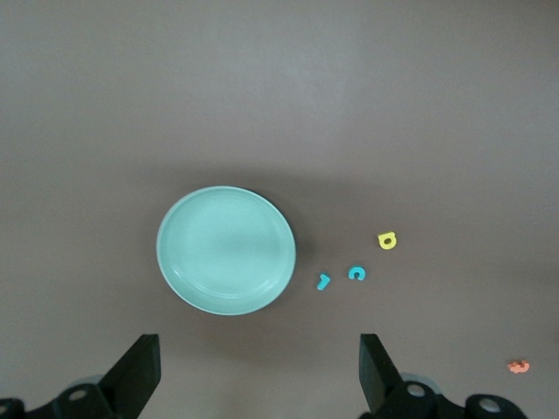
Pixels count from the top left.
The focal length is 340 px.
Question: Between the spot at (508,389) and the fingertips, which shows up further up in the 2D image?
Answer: the fingertips

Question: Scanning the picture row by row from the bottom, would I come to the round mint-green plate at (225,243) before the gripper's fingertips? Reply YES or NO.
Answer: NO

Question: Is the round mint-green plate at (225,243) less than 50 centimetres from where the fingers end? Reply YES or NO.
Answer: YES

